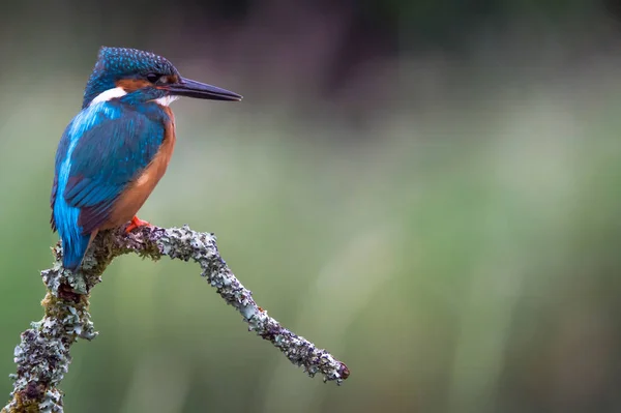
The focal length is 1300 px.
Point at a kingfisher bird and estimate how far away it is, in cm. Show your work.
Position in the image: (118, 146)
Edges: (62, 262), (161, 57)
Size in pixels = √((161 - 62)² + (262 - 57)²) = 228 px
Real size ≈ 11.8 cm
Depth = focal length × real size / size in pixels = 1300 × 11.8 / 228 = 67.3 cm
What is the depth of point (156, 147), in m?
0.69
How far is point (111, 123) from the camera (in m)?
0.68
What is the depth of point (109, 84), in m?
0.71
